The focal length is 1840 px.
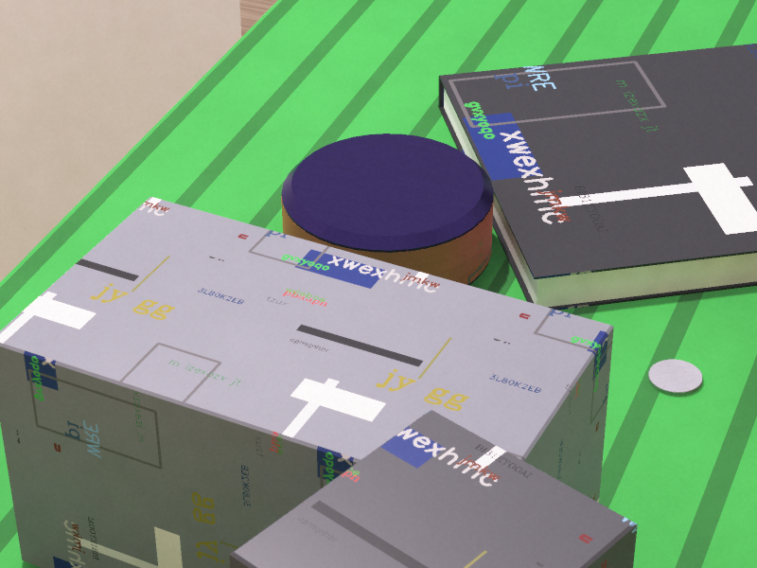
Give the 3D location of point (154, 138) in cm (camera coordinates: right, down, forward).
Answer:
(-10.1, -6.6, 83.5)

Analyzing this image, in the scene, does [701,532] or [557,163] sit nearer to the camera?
[701,532]

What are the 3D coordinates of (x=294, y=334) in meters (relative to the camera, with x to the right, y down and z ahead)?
(-0.025, 0.015, 0.559)

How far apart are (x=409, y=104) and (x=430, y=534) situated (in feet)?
1.463

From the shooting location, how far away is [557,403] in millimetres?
531

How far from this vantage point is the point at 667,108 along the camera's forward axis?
0.821m

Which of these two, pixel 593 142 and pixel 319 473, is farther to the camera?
pixel 593 142

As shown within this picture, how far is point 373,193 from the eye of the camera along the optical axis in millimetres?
731

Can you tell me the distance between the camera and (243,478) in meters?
0.537

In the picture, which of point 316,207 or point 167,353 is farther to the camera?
point 316,207

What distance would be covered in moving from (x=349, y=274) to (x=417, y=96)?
0.294m

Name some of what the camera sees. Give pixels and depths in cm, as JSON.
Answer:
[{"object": "box", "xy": [261, 385], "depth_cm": 53.9}, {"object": "coin", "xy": [675, 377], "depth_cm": 68.7}]

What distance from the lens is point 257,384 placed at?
53.9 centimetres

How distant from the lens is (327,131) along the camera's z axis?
84.0 cm

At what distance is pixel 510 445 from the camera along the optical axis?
1.694 ft

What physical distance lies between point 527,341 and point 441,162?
0.675 ft

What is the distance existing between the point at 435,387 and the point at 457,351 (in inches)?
0.73

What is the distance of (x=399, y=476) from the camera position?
454mm
